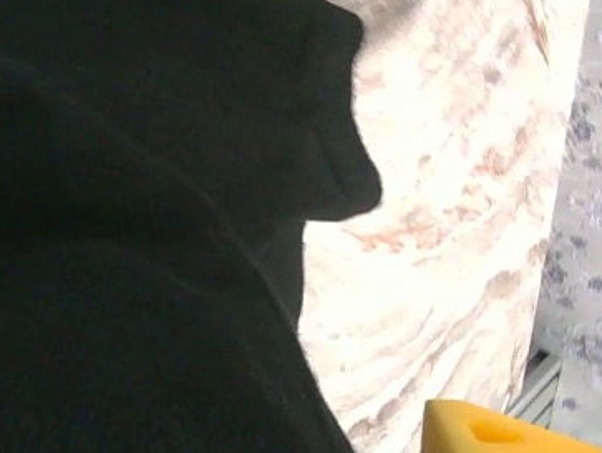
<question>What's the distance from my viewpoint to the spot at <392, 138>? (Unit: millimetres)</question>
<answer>248</answer>
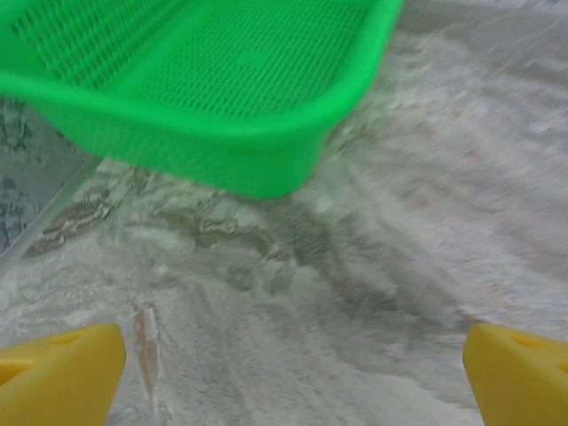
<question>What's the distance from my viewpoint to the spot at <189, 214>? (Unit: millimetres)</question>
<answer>241</answer>
